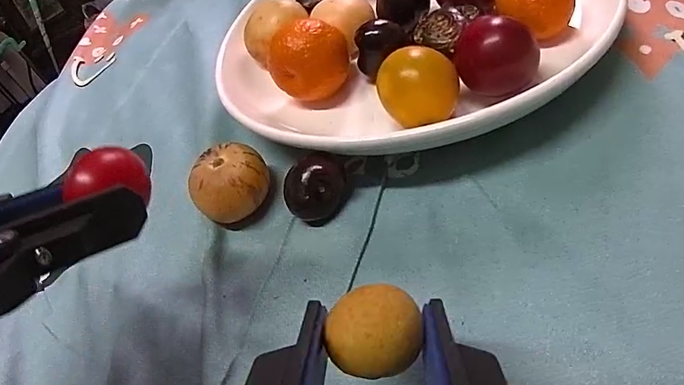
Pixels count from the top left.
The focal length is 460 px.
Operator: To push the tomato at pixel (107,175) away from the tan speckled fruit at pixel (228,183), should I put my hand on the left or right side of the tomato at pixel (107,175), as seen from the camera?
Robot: right
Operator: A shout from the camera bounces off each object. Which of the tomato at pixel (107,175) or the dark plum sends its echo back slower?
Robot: the dark plum
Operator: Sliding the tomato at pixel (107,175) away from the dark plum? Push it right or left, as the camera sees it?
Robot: left
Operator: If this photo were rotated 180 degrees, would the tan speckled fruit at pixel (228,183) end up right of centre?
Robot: yes
